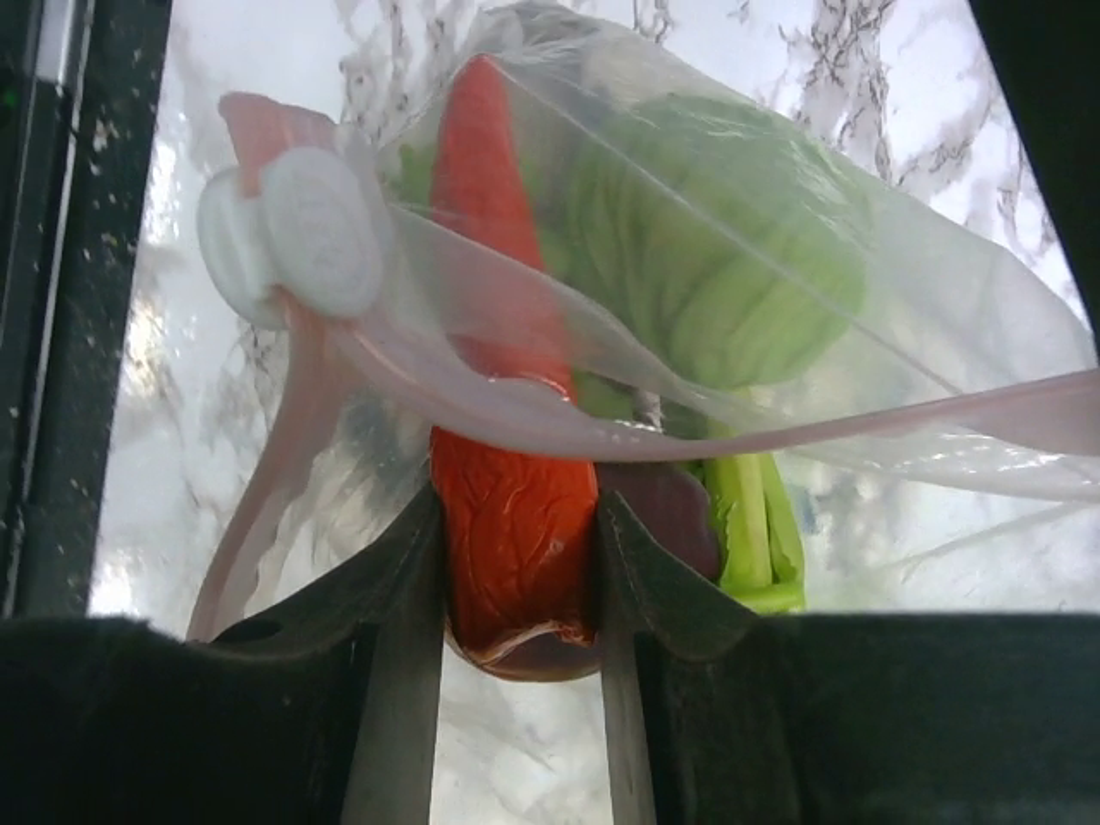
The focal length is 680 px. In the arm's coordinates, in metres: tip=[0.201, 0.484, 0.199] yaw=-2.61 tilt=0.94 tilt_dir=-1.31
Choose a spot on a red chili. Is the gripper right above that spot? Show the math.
Red chili: at (521, 511)
Where the gripper would land: (527, 505)
Gap right in the picture ≈ -0.005 m
Gap up in the picture ≈ 0.001 m
Picture right, in the arm's axes = (cos(yaw), sin(yaw)) = (cos(-2.61), sin(-2.61)) = (-0.862, -0.507)
Picture up, in the arm's axes = (-sin(yaw), cos(yaw)) = (0.507, -0.862)
Move = gap right × picture right + gap up × picture up = -0.005 × (-0.862, -0.507) + 0.001 × (0.507, -0.862) = (0.005, 0.002) m
New position = tip + move = (0.201, 0.484) + (0.005, 0.002) = (0.206, 0.486) m
Length of the move = √(0.005² + 0.002²) = 0.005 m
Lined up (within 0.02 m)? 0.005 < 0.02, so yes
